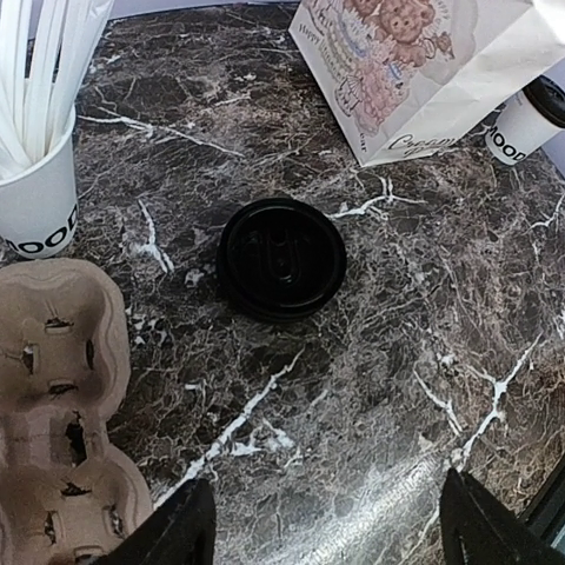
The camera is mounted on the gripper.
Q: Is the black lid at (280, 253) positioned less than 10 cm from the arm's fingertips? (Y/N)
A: N
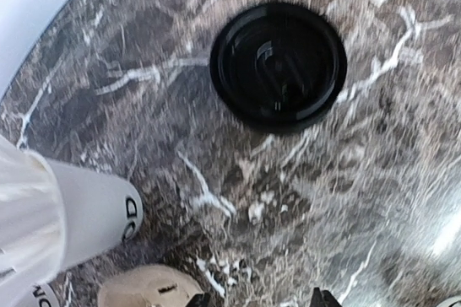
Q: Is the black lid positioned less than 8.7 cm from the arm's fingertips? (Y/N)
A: N
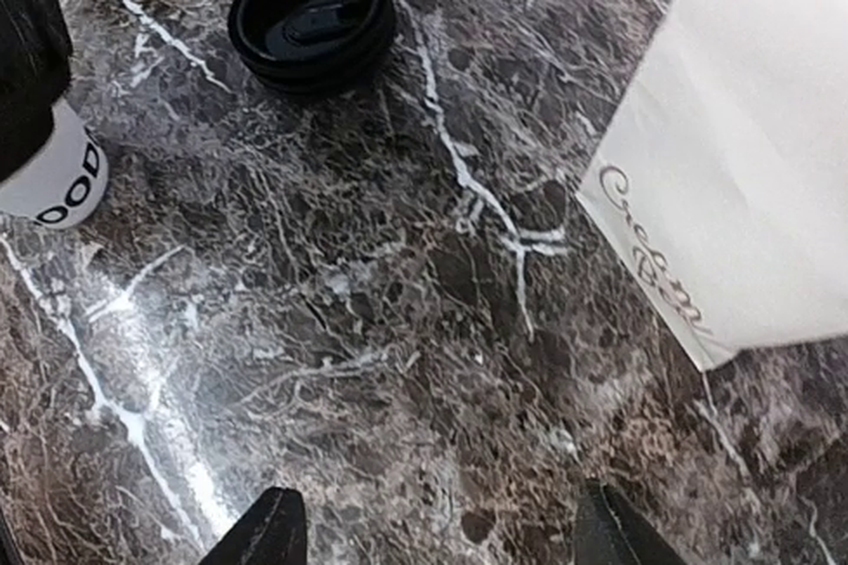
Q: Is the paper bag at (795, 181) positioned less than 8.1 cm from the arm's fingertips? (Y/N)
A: N
